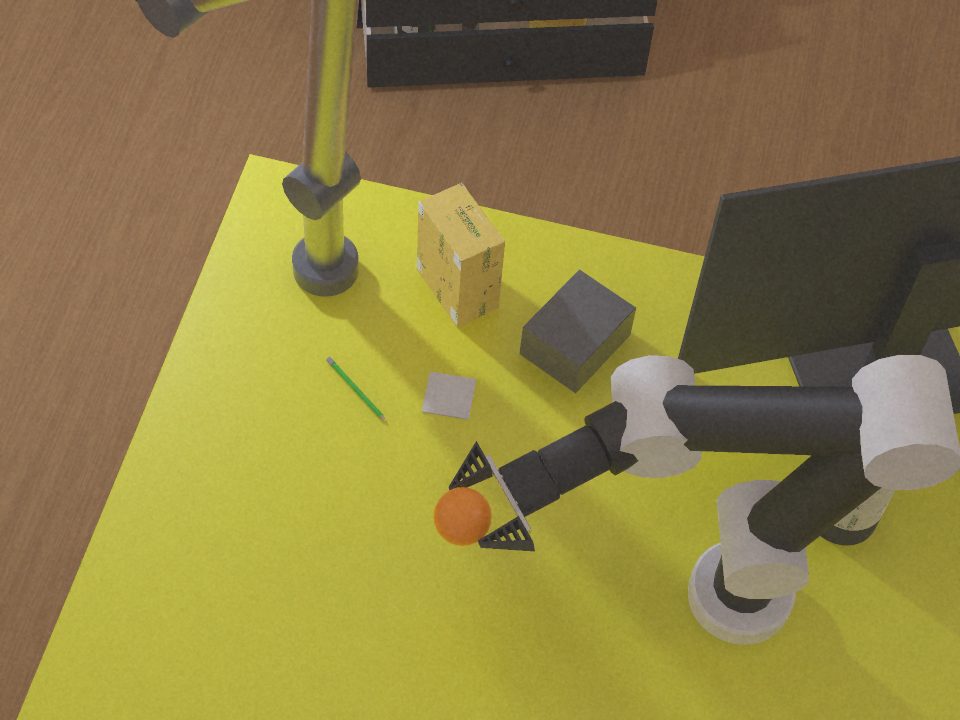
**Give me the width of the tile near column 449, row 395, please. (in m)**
0.06 meters.

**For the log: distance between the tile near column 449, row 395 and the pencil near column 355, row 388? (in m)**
0.12 meters.

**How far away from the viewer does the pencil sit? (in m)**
2.21 meters.

